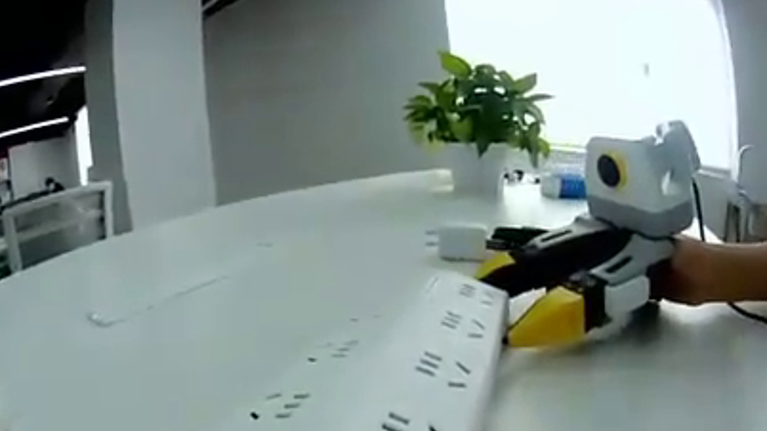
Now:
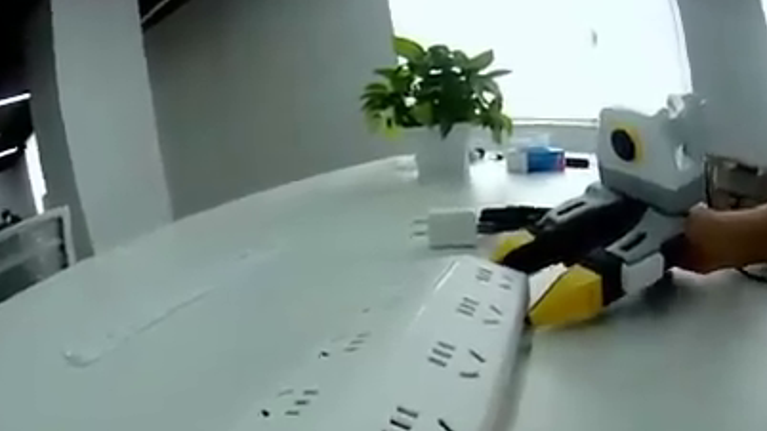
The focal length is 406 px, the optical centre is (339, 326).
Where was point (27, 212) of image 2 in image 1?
[71, 182]
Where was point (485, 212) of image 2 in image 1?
[498, 230]
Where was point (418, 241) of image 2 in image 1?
[429, 251]
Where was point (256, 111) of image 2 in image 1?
[307, 109]
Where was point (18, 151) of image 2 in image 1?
[68, 121]
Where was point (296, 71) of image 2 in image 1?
[350, 74]
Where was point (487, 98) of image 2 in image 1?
[527, 120]
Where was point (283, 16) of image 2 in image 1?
[341, 18]
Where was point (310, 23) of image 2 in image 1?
[367, 28]
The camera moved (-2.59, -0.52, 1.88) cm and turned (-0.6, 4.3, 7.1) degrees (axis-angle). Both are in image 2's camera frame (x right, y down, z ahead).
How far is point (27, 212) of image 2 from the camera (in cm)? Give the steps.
Same point in image 1: (71, 182)
Lens distortion: too large to triangulate
Depth ≈ 358.5 cm
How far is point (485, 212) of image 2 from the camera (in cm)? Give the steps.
Same point in image 1: (498, 230)
Lens distortion: too large to triangulate
Depth ≈ 40.4 cm
